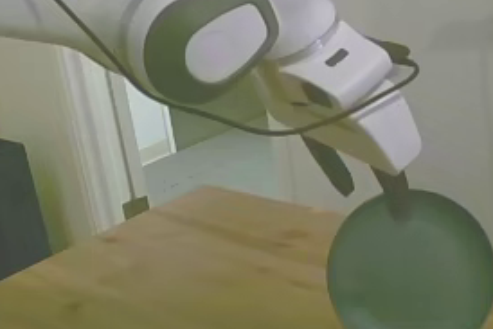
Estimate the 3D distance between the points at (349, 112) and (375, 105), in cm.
2.2
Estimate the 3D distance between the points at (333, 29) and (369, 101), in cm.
7.0
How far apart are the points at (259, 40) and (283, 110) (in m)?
0.179
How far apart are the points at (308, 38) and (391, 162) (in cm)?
12.4
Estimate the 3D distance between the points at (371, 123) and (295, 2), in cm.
11.4
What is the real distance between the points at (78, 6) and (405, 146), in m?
0.295
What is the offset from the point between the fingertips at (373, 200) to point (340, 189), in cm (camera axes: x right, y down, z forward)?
-3.2, -0.8, 2.4
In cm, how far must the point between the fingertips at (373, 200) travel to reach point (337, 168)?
5.1
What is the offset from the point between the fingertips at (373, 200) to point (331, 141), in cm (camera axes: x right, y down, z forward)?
-4.5, -6.5, -7.1
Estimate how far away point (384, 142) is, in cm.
58.1
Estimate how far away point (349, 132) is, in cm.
61.5
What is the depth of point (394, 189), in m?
0.665
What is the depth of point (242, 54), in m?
0.533
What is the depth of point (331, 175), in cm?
74.5
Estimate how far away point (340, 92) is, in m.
0.561
